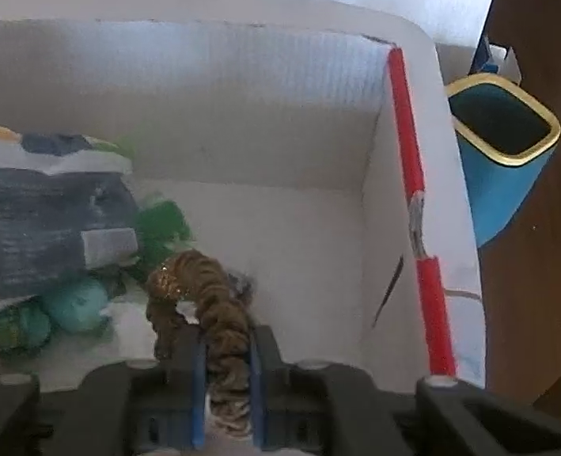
Prompt: Which of the spot at <89, 295> and the spot at <399, 40> is at the greater distance from the camera? Reply in plain English.
Response: The spot at <399, 40> lies farther out.

Prompt: Checking: how far is the spot at <478, 335> from my camera right now (centimeters)? Reply in plain English.
Response: Approximately 29.5 centimeters.

Prompt: Tell me how far into the scene the spot at <485, 46> sits, measured from the camera. Use centimeters. Reply in plain English.
Response: That's 135.7 centimeters.

Prompt: What is the distance between the camera and the spot at <187, 146> (centimeters)? Reply in plain English.
Response: Roughly 32.7 centimeters from the viewpoint.

